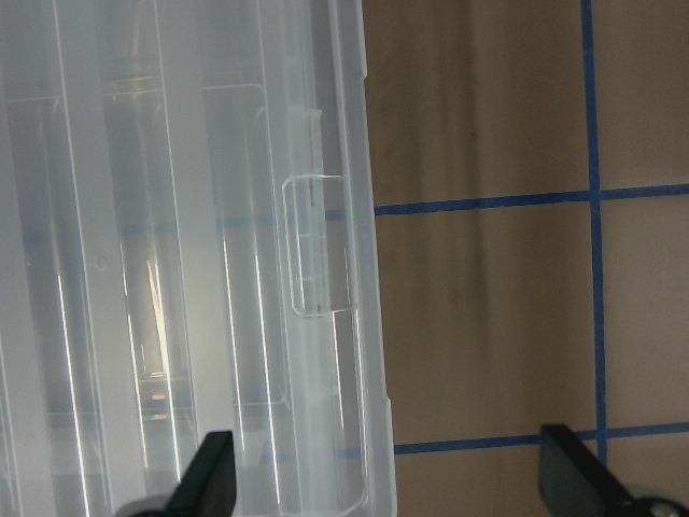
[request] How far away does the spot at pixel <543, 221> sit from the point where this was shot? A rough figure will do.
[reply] 49cm
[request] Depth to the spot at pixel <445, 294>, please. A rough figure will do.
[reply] 49cm
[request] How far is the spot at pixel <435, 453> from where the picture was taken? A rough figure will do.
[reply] 51cm
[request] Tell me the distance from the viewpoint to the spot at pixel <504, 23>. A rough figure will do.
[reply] 47cm
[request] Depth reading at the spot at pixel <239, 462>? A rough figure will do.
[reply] 44cm
